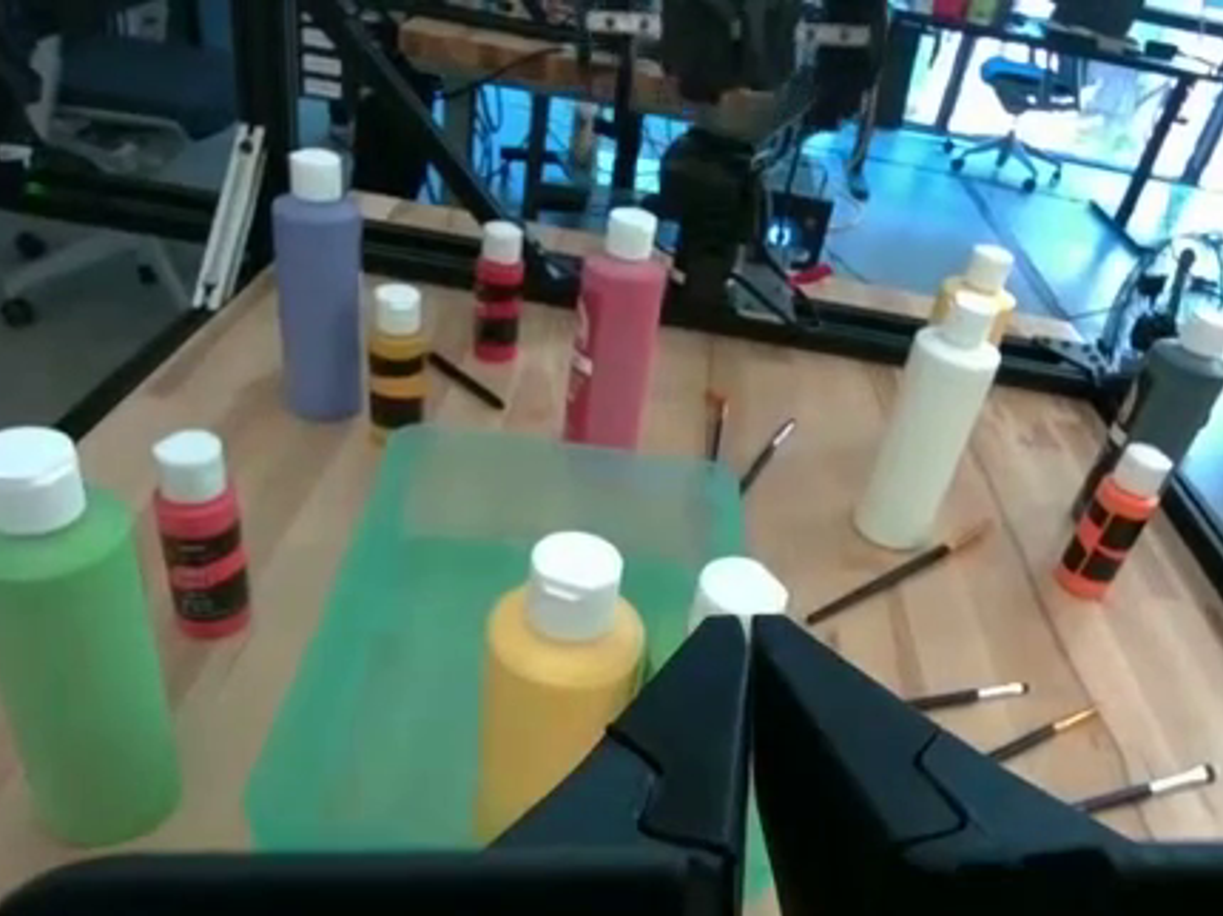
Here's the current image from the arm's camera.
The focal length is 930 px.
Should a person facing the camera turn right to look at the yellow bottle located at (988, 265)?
No
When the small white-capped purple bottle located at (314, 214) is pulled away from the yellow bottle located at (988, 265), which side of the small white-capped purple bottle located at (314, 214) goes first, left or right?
Left
